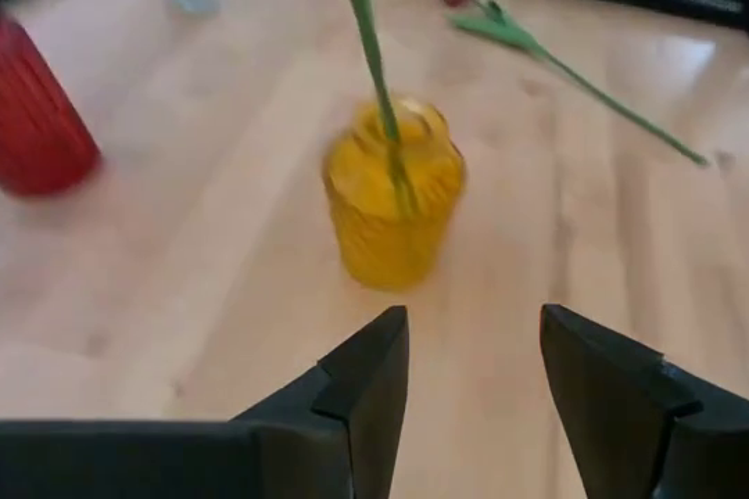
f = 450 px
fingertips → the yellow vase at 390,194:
10.8 cm
